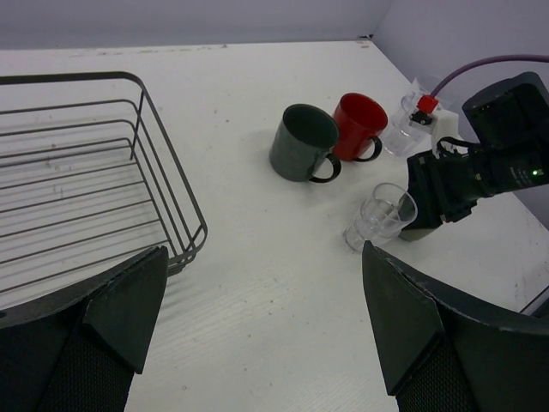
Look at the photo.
As far as I can tell, point (x=186, y=116) is 54.2 cm from the camera.
As far as I can tell, point (x=80, y=350) is 8.3 cm from the camera.
As far as I can tell, point (x=171, y=138) is 50.7 cm from the camera.
As far as I can tell, point (x=269, y=209) is 49.1 cm from the camera.
As far as I can tell, point (x=523, y=146) is 35.0 cm from the camera.
